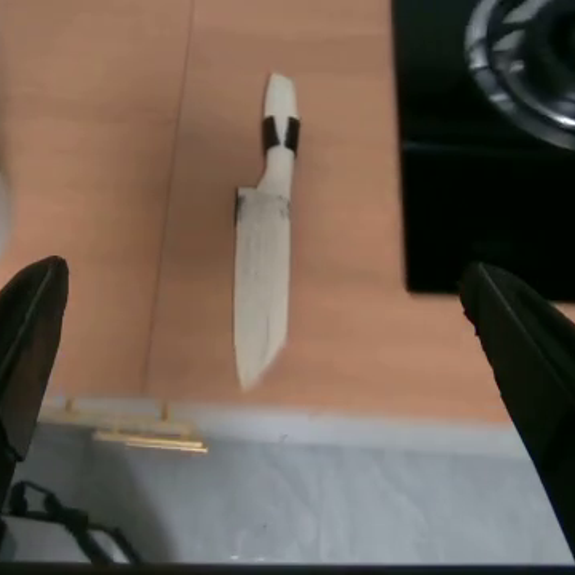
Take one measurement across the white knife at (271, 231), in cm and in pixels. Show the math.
True size: about 4.4 cm
Edges: (236, 230), (290, 233)
Apparent size = sqrt((290 - 236)^2 + (233 - 230)^2) = 54 px
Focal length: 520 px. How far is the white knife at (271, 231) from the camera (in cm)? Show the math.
Distance = focal length * true size / apparent size = 520 * 4.4 / 54 = 42.4 cm
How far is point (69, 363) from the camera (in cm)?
39.5
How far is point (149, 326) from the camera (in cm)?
40.7
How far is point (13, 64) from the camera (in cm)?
49.7
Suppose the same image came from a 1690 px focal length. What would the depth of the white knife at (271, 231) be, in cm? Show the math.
Distance = focal length * true size / apparent size = 1690 * 4.4 / 54 = 137.7 cm
